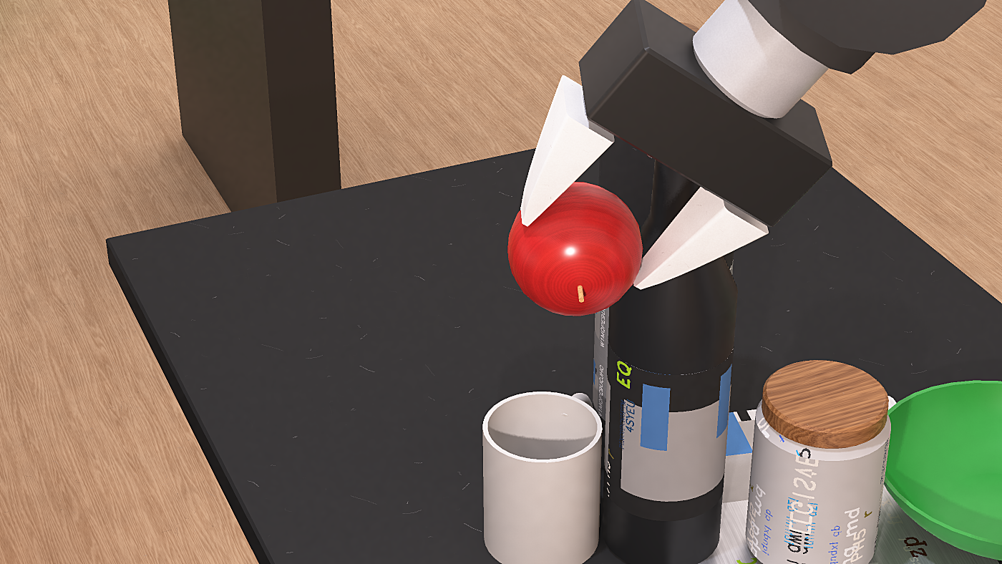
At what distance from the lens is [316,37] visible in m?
2.856

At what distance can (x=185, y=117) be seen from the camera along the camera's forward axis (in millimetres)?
3486

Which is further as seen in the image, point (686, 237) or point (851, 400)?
point (851, 400)

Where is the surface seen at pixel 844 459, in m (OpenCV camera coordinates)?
(0.205, 0.105, 1.106)

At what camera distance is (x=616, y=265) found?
2.979ft

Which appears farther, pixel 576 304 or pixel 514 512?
pixel 514 512

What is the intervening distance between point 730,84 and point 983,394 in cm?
51.3

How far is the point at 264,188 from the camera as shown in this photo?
9.940ft

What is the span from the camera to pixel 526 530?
1.156 m

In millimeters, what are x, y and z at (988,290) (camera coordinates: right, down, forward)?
(807, 14, 3075)

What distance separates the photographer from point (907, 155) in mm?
3477

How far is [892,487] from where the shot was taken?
46.20 inches

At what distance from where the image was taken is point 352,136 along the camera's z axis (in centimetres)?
355.3

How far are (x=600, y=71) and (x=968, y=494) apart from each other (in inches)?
20.21

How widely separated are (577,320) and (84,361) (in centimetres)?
165.1

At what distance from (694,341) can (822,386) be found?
0.104m

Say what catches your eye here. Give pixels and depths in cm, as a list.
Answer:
- bottle (668,402): 110.4 cm
